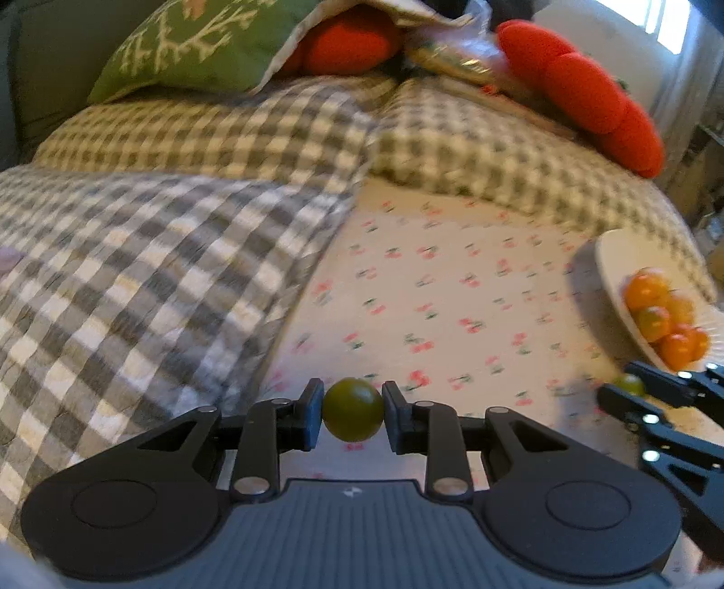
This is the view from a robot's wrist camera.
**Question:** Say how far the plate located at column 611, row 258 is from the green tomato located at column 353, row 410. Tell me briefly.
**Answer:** Approximately 299 mm.

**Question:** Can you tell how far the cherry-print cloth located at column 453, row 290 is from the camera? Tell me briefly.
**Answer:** Around 258 mm.

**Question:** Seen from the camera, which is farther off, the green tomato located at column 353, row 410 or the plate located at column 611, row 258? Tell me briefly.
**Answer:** The more distant is the plate.

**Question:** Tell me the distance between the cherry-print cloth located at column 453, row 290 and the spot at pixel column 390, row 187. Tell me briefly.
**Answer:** approx 141 mm

